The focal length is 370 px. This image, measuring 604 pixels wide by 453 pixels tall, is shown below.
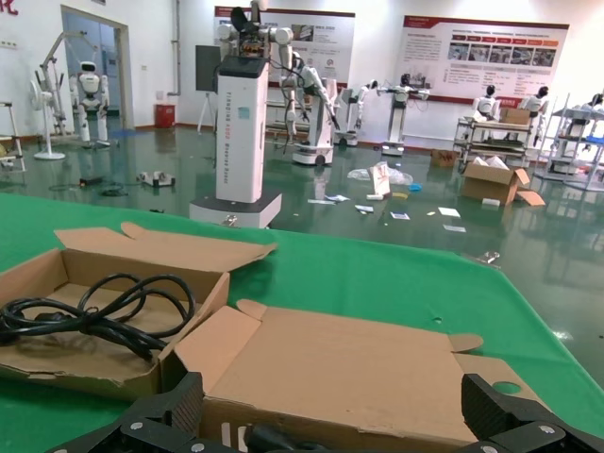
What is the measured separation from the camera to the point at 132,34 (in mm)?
6082

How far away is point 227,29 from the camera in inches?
100.03

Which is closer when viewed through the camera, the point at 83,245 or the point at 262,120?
the point at 83,245

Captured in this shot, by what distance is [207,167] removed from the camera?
4957 millimetres

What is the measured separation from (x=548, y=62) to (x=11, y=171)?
25.654 feet

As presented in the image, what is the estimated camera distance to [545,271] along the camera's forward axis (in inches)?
106.58

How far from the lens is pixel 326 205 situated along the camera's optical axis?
3777mm

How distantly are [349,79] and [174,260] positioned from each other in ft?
22.540

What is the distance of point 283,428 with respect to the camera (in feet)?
0.914

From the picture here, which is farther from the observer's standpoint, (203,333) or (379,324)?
(379,324)

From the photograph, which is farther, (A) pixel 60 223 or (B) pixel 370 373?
(A) pixel 60 223

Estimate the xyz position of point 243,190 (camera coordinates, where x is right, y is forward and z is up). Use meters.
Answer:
(-0.426, 2.625, 0.273)

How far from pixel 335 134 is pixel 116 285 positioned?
6.922 metres

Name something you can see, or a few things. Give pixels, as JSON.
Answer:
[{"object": "single cord", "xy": [94, 317]}]

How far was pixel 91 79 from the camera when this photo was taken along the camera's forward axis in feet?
17.574

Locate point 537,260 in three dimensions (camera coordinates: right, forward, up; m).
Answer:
(1.840, 2.889, -0.255)

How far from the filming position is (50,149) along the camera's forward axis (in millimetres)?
4804

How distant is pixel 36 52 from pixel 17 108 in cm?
81.6
